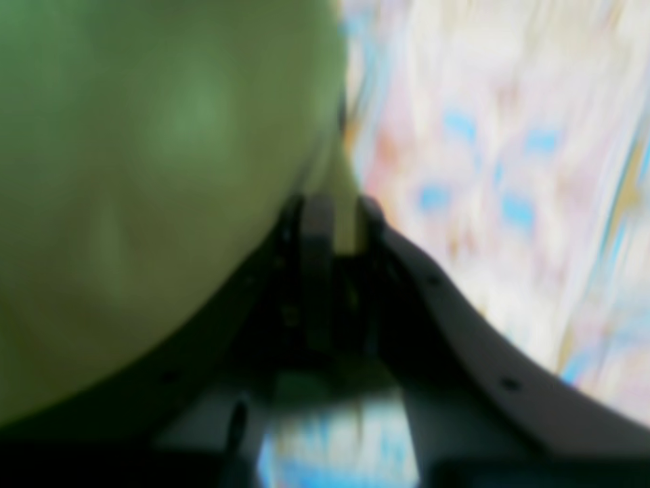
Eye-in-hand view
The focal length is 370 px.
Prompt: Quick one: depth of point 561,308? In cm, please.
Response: roughly 13.3 cm

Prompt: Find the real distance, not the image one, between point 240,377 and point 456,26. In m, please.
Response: roughly 0.140 m

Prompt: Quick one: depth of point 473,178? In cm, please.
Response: roughly 13.4 cm

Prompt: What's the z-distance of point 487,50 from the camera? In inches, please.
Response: roughly 5.3 in

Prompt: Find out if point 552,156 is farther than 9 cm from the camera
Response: yes

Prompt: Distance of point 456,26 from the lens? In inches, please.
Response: roughly 5.3 in

